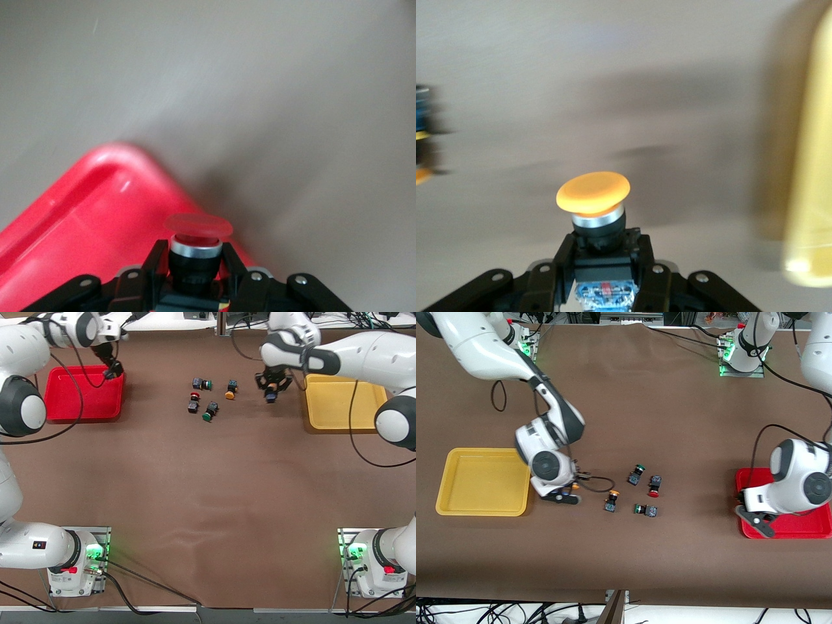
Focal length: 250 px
spatial distance the red-capped black push-button located at column 197, row 235 to the shallow red plastic tray located at column 84, row 214 ... 14.1 centimeters
nearest pick (the red-capped black push-button located at column 197, row 235, the spot at column 316, row 272) ... the red-capped black push-button located at column 197, row 235
estimated 3D distance, the spot at column 81, row 90 to the spot at column 272, row 199 ... 20.1 centimeters
the shallow red plastic tray located at column 84, row 214 distance from lens ... 22.6 centimeters
depth of the spot at column 272, row 199 ... 24.6 centimeters
estimated depth of the spot at column 337, row 70 ... 23.8 centimeters
